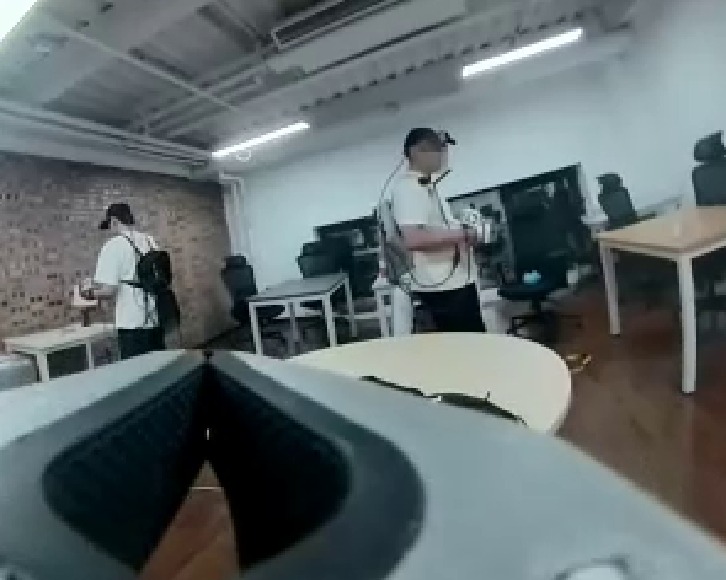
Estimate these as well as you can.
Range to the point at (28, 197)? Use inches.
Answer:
The point at (28, 197) sits about 87.5 in away.
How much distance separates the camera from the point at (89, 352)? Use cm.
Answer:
Roughly 277.6 cm.
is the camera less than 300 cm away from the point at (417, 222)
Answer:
yes
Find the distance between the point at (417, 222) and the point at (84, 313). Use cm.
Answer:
Around 276.0 cm, point to point.
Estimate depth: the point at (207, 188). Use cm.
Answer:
Depth: 507.1 cm.
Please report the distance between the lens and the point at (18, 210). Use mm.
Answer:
It's about 2137 mm away.
